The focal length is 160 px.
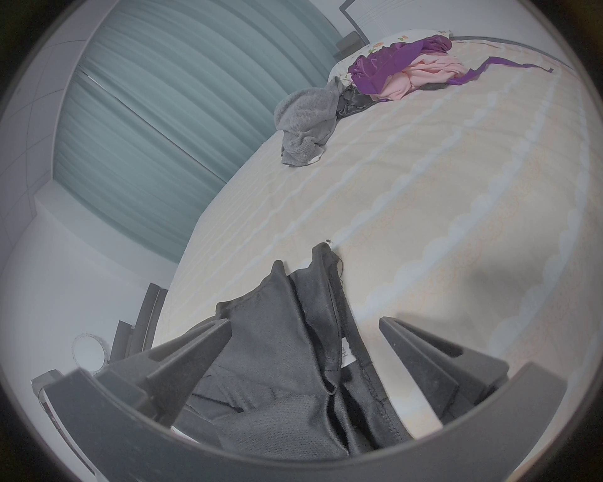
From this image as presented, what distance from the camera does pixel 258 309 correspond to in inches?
7.11

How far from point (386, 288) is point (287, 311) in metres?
0.093

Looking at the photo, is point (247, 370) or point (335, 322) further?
point (247, 370)

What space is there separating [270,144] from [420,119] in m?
0.807

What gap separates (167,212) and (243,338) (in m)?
2.095

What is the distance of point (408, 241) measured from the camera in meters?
0.121

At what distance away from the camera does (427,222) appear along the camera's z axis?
0.379 feet

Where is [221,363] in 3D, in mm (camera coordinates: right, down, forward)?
(-105, 160, 170)

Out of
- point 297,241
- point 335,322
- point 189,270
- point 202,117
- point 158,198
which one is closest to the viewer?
point 335,322

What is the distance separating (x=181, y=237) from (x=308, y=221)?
225.6cm

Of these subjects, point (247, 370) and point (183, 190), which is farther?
point (183, 190)

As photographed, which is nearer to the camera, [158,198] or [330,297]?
[330,297]

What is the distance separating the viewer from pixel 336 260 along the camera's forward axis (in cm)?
15.1

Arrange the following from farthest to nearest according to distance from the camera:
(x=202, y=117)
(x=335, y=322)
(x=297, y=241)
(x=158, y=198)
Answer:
(x=158, y=198)
(x=202, y=117)
(x=297, y=241)
(x=335, y=322)

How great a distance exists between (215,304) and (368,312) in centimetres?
28.9

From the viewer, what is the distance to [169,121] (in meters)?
0.975

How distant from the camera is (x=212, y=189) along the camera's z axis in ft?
4.987

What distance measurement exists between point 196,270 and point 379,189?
0.592 m

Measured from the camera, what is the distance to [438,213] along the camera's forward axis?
0.363 feet

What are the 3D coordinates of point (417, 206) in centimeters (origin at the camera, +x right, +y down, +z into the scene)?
(10.5, -3.1, 12.7)

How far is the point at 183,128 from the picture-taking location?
1059 millimetres

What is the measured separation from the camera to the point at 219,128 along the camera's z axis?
115.1cm

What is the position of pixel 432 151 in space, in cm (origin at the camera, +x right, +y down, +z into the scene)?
(14.7, -10.0, 13.7)
